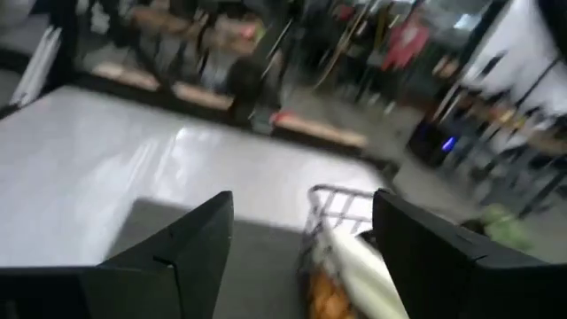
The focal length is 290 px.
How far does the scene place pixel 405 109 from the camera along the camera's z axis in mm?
3933

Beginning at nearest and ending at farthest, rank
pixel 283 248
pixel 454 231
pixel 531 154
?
pixel 454 231
pixel 283 248
pixel 531 154

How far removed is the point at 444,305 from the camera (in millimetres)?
66

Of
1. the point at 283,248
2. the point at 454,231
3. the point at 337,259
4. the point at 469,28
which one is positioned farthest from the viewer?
the point at 469,28

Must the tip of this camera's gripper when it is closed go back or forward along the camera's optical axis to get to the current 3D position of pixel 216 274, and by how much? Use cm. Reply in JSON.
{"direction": "back", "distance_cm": 2.4}

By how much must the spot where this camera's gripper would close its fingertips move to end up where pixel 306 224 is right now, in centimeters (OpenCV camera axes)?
(3.2, 9.0, 34.9)

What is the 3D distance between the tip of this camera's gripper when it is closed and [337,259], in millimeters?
194

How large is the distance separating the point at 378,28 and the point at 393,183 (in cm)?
336.0

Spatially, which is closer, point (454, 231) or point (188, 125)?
point (454, 231)

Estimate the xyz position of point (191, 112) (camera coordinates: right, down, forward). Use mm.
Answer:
(-196, -97, 637)

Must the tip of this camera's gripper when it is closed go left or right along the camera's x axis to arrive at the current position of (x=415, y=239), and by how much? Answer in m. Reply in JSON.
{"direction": "right", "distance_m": 0.026}

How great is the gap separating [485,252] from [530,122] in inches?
153.73

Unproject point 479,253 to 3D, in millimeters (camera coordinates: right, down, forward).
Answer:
(43, 21, 60)

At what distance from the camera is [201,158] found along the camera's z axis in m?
0.515

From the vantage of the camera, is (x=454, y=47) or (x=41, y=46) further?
(x=454, y=47)

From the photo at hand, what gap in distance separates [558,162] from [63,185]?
400.0cm

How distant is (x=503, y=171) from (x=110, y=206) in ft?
12.551

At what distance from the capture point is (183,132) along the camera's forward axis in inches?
22.28

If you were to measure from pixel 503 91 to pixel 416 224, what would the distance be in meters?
4.320

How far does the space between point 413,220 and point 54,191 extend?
0.419 meters

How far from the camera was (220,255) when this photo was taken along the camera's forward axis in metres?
0.088

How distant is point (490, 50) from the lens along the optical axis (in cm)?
344.9

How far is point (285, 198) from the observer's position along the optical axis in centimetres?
49.6

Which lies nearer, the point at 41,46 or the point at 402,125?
the point at 41,46

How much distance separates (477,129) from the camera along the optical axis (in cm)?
329.6

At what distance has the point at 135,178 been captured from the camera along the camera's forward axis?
0.418 meters

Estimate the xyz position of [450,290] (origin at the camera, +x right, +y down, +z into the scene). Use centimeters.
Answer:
(3.8, 3.0, 6.3)
